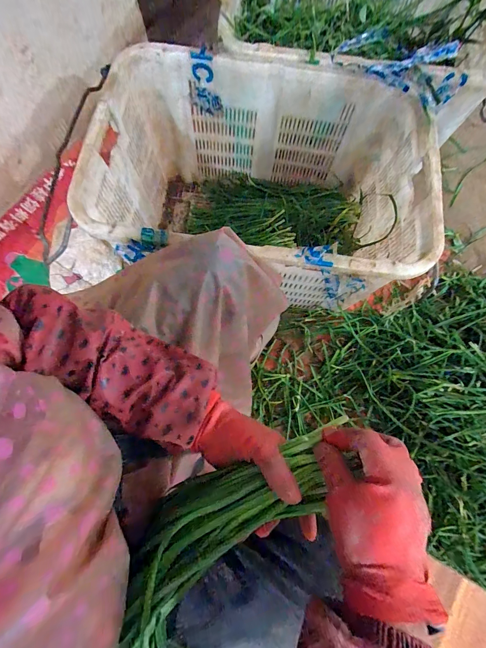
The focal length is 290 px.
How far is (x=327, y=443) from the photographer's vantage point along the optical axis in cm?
28.4

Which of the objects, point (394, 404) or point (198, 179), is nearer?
point (394, 404)

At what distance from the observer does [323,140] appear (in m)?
0.77

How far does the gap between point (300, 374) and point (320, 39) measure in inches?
35.88

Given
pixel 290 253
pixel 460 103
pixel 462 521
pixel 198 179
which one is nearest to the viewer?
pixel 290 253

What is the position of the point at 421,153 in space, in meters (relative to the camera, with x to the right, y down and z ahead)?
(0.374, -0.359, 0.617)

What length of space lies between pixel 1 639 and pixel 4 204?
39.75 inches

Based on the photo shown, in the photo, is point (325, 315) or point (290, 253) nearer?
point (290, 253)

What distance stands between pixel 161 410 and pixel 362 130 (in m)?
0.81

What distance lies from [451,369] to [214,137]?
0.84m

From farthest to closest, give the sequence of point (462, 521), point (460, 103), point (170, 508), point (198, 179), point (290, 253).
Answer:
point (198, 179) > point (460, 103) > point (462, 521) > point (290, 253) > point (170, 508)

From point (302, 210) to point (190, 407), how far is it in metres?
0.69

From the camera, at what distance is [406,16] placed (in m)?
0.85

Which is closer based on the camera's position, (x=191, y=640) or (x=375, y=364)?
(x=191, y=640)

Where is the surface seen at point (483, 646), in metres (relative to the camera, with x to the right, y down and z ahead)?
(0.350, 0.469, 0.427)

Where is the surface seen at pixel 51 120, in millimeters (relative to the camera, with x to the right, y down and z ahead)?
(-584, -619, 894)

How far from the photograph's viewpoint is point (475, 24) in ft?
2.48

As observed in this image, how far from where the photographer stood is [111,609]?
226 millimetres

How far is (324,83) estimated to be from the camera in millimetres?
649

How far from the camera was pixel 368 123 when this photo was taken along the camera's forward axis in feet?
2.33

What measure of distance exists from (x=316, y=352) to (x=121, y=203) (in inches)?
23.95

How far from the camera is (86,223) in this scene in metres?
0.50

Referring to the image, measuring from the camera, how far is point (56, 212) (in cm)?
80.8
